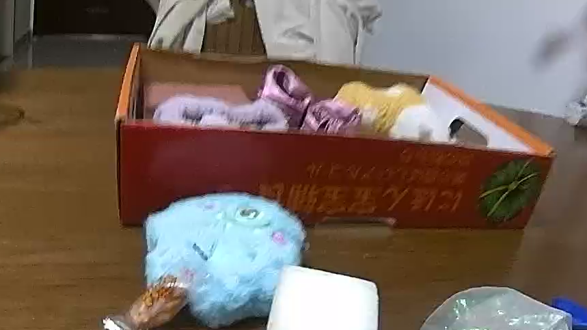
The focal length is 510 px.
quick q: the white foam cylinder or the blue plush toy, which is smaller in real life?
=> The white foam cylinder
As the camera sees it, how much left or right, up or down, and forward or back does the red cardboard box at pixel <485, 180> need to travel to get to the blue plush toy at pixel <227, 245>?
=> Left 17.1 cm, down 4.3 cm and back 11.5 cm
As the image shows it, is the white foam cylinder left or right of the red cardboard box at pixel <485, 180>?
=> Left
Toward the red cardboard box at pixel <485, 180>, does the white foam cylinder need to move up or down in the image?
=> Up
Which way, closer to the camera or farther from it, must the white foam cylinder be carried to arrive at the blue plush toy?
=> Farther
